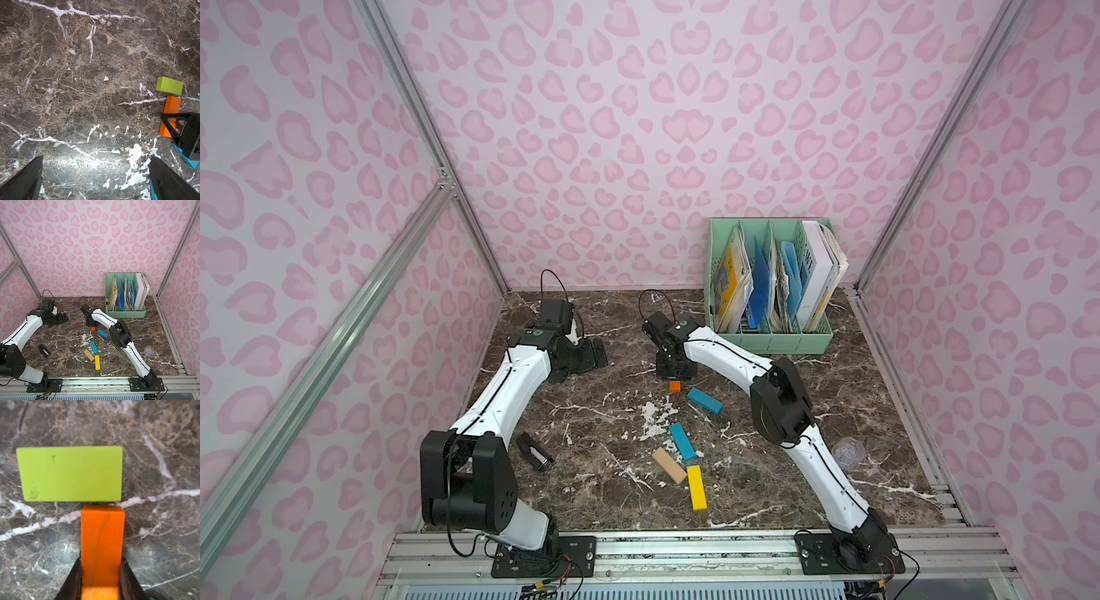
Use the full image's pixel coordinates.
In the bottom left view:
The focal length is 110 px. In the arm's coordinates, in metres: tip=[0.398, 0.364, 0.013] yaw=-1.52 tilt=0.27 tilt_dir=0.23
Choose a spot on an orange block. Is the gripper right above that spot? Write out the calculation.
Orange block: pixel (102, 538)
Spot straight below the gripper: (100, 564)
Offset right in the picture: about 0.002 m
Offset up in the picture: about 0.031 m
Picture right, in the arm's axes = (cos(yaw), sin(yaw)) = (cos(-1.52), sin(-1.52)) = (0.051, -0.999)
Picture up, in the arm's axes = (-sin(yaw), cos(yaw)) = (0.999, 0.051)
Move = offset right * picture right + offset up * picture up = 0.002 * (0.051, -0.999) + 0.031 * (0.999, 0.051) = (0.031, 0.000) m
Goal = tip + move = (0.398, 0.364) + (0.031, 0.000) = (0.429, 0.364) m
Length of the move = sqrt(0.031^2 + 0.000^2) = 0.031 m
Lined up (within 0.02 m)? 0.031 >= 0.02, so no
